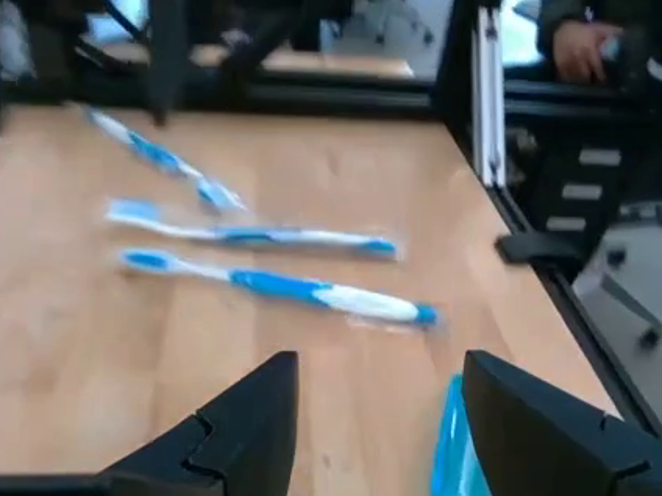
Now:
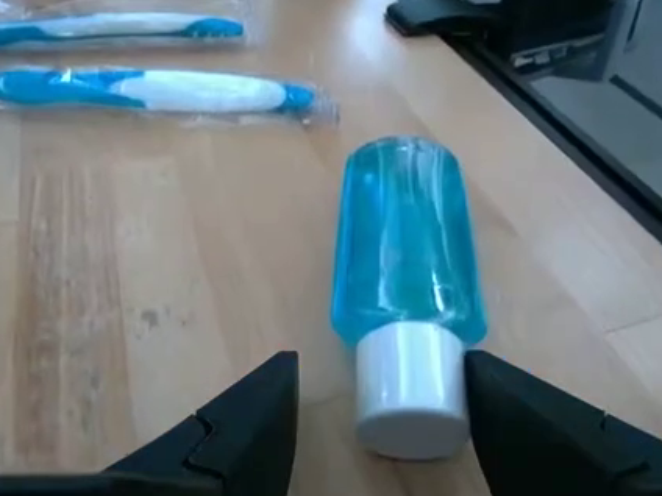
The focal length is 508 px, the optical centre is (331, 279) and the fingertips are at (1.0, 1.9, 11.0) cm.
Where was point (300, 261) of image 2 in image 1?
[414, 440]
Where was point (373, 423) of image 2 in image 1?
out of view
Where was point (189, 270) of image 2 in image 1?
[350, 433]
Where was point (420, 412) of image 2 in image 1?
out of view
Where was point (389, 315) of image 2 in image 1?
out of view
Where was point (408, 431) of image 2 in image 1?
out of view
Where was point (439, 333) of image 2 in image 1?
out of view
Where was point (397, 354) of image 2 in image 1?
out of view
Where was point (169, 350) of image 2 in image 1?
[336, 484]
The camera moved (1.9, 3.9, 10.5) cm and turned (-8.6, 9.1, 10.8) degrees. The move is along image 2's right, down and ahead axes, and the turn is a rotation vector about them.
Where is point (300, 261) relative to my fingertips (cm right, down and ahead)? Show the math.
In image 1: (414, 440)
Lens distortion: small
Corrected for the turn = (414, 440) rotated by (8.6, -9.1, -10.8) degrees = (352, 348)
Disparity in y = 348 - 261 = 87 px
Pixels from centre = 348 - 279 = 69 px
Depth = (focal length · move down - pixels from centre · move ahead) / disparity = (508 · 3.9 - 69 · 10.5) / 87 = (1981.2 - 724.5) / 87 = 1256.7 / 87 = 14.4 cm
Right of the camera = (x - centre x) · depth / focal length = (300 - 331) · 14.4 / 508 = -0.9 cm
Down from the camera = (y - centre y) · depth / focal length = (261 - 279) · 14.4 / 508 = -0.5 cm
From the fingertips = (right, down, depth) - fingertips = (-0.9, -0.5, 14.4) - (1.0, 1.9, 11.0) = (-1.9, -2.4, 3.4) cm
If I closed now, would that point be between the fingertips? no
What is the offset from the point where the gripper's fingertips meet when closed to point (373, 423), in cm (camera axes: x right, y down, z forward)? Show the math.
In image 1: out of view, so can't triangulate
Estimated depth ≈ 9.5 cm
Right of the camera = (x - centre x) · depth / focal length = (373 - 331) · 9.5 / 508 = 0.8 cm
Down from the camera = (y - centre y) · depth / focal length = (423 - 279) · 9.5 / 508 = 2.7 cm
From the fingertips = (right, down, depth) - fingertips = (0.8, 2.7, 9.5) - (1.0, 1.9, 11.0) = (-0.2, 0.8, -1.5) cm
If I closed now, would that point be between the fingertips? yes
